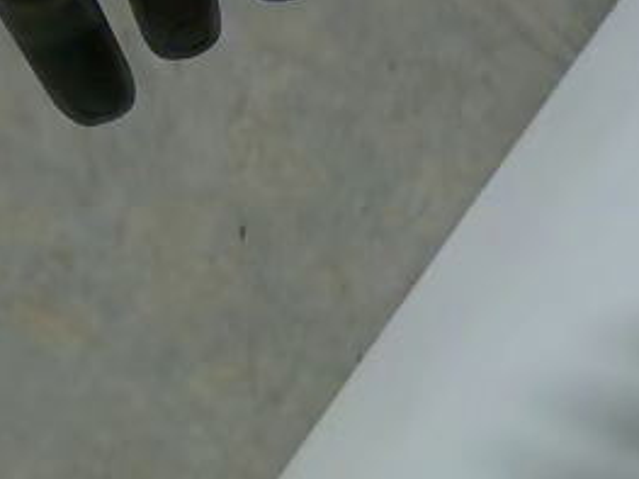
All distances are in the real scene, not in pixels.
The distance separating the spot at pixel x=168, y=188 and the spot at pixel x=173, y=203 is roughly 0.010 metres.
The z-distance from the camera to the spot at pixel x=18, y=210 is 0.629 metres.
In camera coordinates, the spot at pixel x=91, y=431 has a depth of 0.656 metres.
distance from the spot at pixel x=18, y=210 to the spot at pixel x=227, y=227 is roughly 0.129 metres
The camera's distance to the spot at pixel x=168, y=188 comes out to 0.649 metres.
